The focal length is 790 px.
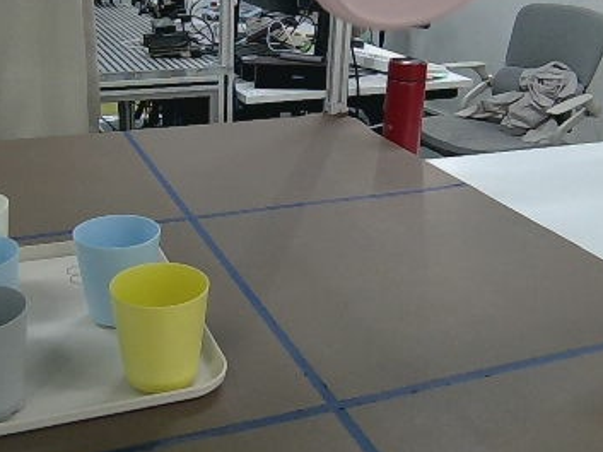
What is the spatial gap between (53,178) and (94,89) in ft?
2.683

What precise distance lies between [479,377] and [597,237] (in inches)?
24.98

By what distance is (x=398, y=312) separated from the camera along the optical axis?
2.507ft

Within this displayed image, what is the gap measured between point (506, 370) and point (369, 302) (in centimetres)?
15.4

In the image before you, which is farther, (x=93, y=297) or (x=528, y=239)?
(x=528, y=239)

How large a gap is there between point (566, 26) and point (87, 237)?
8.598 feet

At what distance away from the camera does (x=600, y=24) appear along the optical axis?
279.7 centimetres

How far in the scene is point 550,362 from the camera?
693mm

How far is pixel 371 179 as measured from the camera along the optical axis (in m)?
1.119

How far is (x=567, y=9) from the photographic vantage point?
2.921m

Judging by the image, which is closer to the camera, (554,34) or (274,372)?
(274,372)

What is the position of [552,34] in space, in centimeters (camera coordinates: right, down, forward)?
(94.6, -72.3, 299.2)

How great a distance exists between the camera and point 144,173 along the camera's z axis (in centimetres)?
110.4

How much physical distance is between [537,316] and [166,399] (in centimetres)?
37.0

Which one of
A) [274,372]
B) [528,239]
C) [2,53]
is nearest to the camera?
[274,372]

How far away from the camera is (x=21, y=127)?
1786mm

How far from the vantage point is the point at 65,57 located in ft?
5.791

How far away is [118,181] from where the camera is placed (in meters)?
1.070

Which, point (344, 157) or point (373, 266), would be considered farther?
point (344, 157)

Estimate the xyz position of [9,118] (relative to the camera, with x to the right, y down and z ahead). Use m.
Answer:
(-0.667, -0.246, 1.770)

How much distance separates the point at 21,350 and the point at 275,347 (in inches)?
8.66

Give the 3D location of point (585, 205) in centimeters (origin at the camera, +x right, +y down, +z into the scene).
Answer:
(47.5, -3.5, 134.7)

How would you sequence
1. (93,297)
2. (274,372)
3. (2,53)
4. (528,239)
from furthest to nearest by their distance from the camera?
(2,53), (528,239), (93,297), (274,372)
